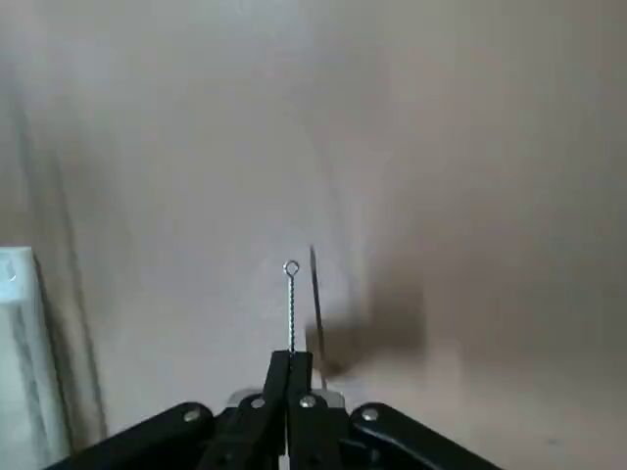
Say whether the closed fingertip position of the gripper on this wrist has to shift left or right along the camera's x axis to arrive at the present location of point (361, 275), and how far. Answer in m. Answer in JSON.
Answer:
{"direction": "right", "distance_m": 0.027}

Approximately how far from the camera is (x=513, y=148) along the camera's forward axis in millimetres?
115

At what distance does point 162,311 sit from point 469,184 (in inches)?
6.51

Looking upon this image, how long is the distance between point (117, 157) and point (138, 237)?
0.044m

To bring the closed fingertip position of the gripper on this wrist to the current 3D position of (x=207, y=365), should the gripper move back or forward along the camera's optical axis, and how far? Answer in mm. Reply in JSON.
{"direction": "forward", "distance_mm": 39}

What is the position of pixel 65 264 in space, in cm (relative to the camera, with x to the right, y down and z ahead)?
(-15.9, 1.8, 24.0)

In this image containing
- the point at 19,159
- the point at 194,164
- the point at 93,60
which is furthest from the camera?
the point at 19,159

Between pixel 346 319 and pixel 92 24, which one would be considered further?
pixel 92 24

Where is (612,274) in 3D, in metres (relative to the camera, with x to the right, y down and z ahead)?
(0.087, 0.011, 0.109)

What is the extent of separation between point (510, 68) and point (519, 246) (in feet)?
0.178

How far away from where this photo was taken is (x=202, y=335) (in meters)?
0.192

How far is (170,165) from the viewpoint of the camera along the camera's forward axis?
0.600 feet

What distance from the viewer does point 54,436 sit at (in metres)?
0.260

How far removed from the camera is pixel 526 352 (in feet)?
0.405

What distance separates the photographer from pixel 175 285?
0.195m

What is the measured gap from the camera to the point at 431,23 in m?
0.120

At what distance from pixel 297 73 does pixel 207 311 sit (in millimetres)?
118

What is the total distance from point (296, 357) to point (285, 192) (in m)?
0.065

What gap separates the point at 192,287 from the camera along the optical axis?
0.190 meters

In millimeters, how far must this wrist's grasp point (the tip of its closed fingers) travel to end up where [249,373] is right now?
36

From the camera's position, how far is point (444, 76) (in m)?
0.121

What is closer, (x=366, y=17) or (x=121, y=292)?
(x=366, y=17)

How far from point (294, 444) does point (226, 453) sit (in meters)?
0.015

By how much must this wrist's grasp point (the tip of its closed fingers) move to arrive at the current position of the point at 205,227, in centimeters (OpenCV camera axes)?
(-4.3, -5.9, 2.3)

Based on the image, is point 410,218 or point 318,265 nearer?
point 410,218

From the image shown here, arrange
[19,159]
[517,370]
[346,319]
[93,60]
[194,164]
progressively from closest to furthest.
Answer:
[517,370], [346,319], [194,164], [93,60], [19,159]

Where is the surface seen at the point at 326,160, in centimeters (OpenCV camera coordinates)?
(0.5, -2.9, 14.5)
